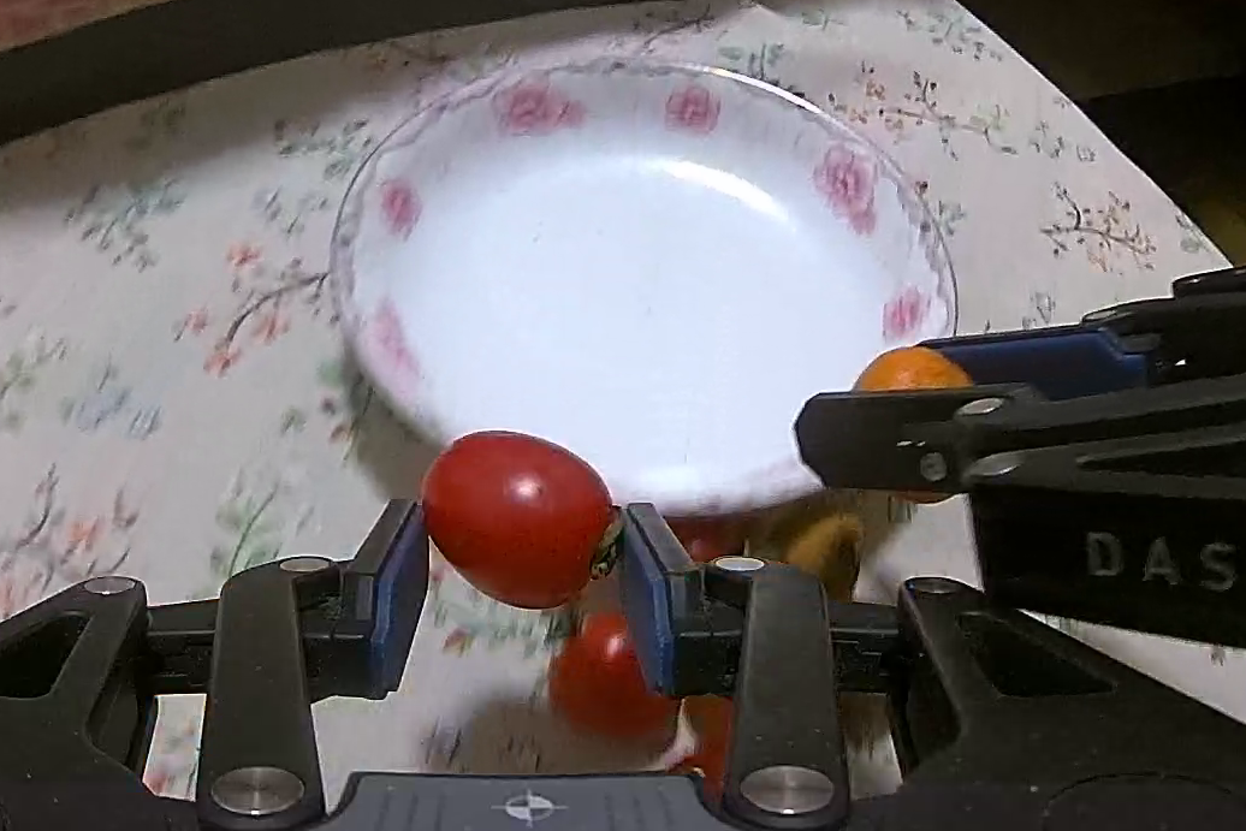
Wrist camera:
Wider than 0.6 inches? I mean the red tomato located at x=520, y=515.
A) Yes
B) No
A

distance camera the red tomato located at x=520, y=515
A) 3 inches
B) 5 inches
B

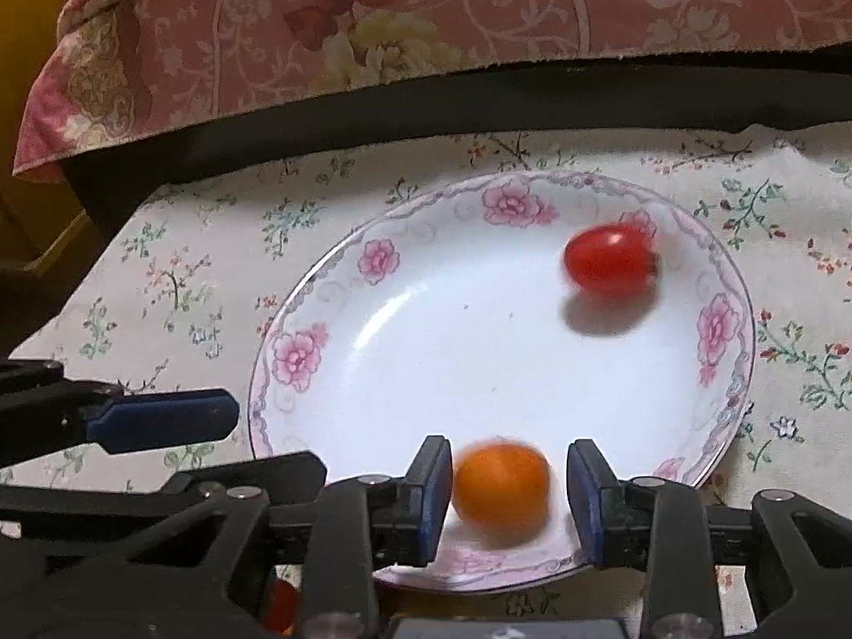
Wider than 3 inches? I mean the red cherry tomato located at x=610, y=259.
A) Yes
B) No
B

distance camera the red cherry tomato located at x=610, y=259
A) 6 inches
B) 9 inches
B

